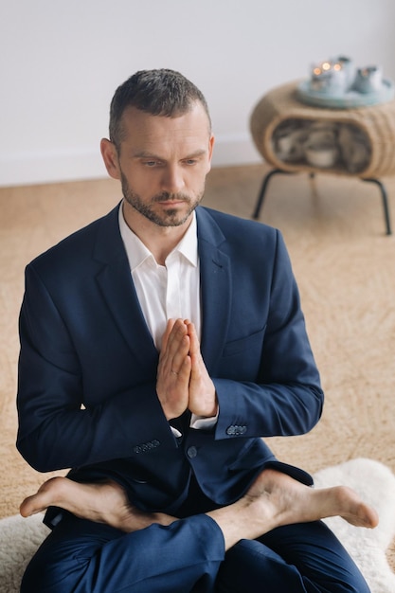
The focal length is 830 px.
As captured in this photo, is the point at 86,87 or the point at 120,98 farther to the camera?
the point at 86,87

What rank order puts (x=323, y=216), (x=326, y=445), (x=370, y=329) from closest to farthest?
(x=326, y=445) → (x=370, y=329) → (x=323, y=216)

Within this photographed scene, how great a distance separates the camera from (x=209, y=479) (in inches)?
61.8

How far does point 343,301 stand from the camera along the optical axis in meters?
2.90

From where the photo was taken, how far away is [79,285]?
1475mm

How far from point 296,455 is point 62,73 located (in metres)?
2.33

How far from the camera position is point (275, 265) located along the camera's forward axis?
1556mm

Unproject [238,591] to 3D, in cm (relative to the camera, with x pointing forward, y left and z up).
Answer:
(143, -7, -51)

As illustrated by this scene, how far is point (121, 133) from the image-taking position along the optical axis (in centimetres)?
139

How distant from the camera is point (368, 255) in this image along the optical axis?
3.20 m

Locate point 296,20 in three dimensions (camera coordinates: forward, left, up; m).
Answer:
(3.96, -0.47, 1.31)

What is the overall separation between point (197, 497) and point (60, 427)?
31 centimetres

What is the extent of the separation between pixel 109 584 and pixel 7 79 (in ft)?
9.37

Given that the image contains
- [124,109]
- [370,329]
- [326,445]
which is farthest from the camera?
[370,329]

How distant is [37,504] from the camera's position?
1.48 meters

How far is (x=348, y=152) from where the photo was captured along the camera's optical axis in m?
3.33

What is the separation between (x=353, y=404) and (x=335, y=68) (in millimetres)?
1546

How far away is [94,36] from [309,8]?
103 cm

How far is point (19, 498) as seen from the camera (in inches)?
79.9

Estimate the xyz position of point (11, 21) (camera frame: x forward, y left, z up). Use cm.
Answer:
(364, 81, 120)

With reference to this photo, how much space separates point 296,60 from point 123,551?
123 inches

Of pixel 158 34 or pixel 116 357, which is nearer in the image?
pixel 116 357

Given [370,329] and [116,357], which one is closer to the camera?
[116,357]
